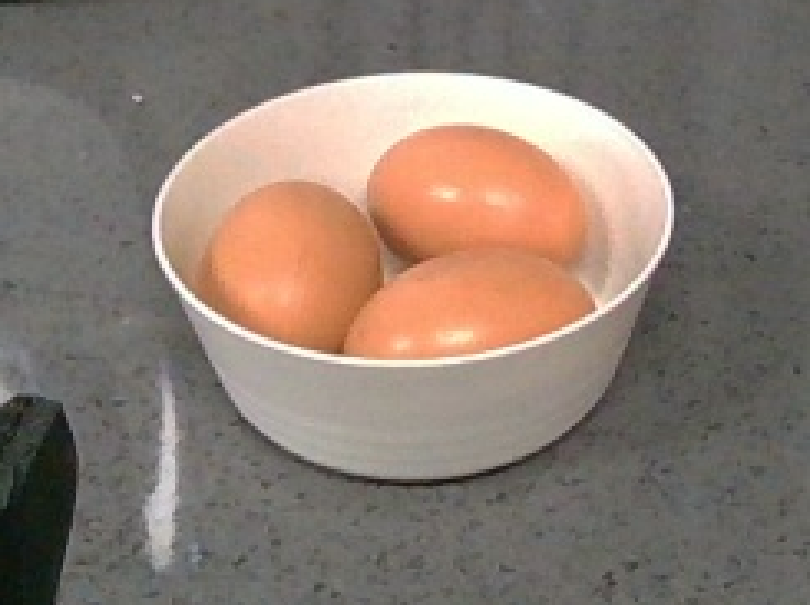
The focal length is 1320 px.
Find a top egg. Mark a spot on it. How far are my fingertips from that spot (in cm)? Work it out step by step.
Where the fingertips would meet: pixel (578, 435), depth ≈ 10.0 cm
Top egg: pixel (461, 186), depth ≈ 32.3 cm
Forward = object depth − fingertip depth = 32.3 − 10.0 = 22.3 cm
Right of the fingertips ≈ -1.1 cm
Down from the fingertips ≈ -1.1 cm
Straight-line distance = √(forward² + right² + down²) = √(22.3² + (-1.1)² + (-1.1)²) = 22.4 cm
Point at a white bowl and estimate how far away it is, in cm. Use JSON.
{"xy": [484, 411], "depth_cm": 27.0}
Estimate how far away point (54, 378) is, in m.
0.318
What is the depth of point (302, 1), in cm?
50.8
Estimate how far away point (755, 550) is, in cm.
27.0
